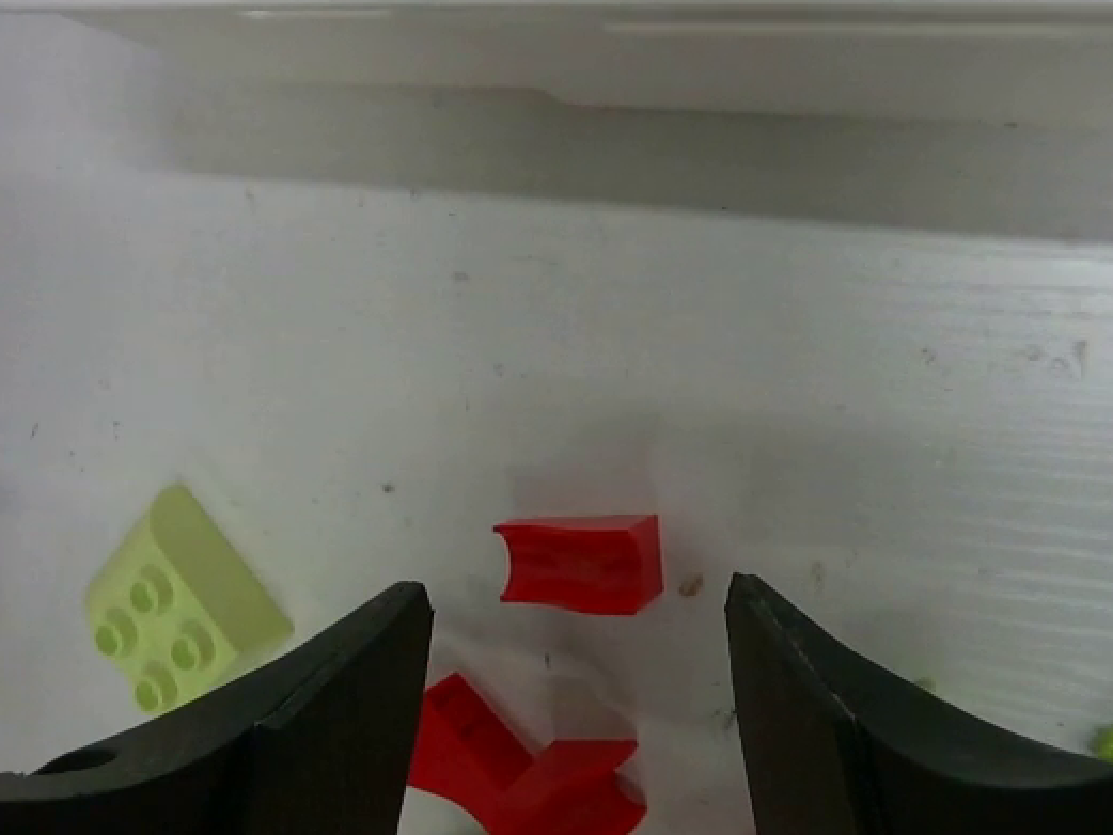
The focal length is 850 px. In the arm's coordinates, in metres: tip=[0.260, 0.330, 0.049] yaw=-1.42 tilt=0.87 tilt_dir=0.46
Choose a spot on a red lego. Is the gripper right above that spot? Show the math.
Red lego: at (582, 564)
Going straight down, the gripper lands at: (602, 584)
Offset right in the image ≈ -0.004 m
Offset up in the image ≈ 0.004 m
Image right, in the arm's axes = (cos(yaw), sin(yaw)) = (cos(-1.42), sin(-1.42)) = (0.150, -0.989)
Image up, in the arm's axes = (-sin(yaw), cos(yaw)) = (0.989, 0.150)
Move = offset right * image right + offset up * image up = -0.004 * (0.150, -0.989) + 0.004 * (0.989, 0.150) = (0.003, 0.005) m
Target = tip + move = (0.260, 0.330) + (0.003, 0.005) = (0.263, 0.335) m
Distance to move = sqrt(0.003^2 + 0.005^2) = 0.006 m
Lined up (within 0.02 m)? 0.006 < 0.02, so yes
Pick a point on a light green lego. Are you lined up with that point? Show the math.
Light green lego: at (178, 607)
Going straight down, the gripper lands at: (602, 584)
Offset right in the image ≈ -0.096 m
Offset up in the image ≈ -0.009 m
Image right, in the arm's axes = (cos(yaw), sin(yaw)) = (cos(-1.42), sin(-1.42)) = (0.150, -0.989)
Image up, in the arm's axes = (-sin(yaw), cos(yaw)) = (0.989, 0.150)
Move = offset right * image right + offset up * image up = -0.096 * (0.150, -0.989) + (-0.009) * (0.989, 0.150) = (-0.023, 0.094) m
Target = tip + move = (0.260, 0.330) + (-0.023, 0.094) = (0.237, 0.424) m
Distance to move = sqrt((-0.023)^2 + 0.094^2) = 0.097 m
Lined up (within 0.02 m)? 0.097 >= 0.02, so no
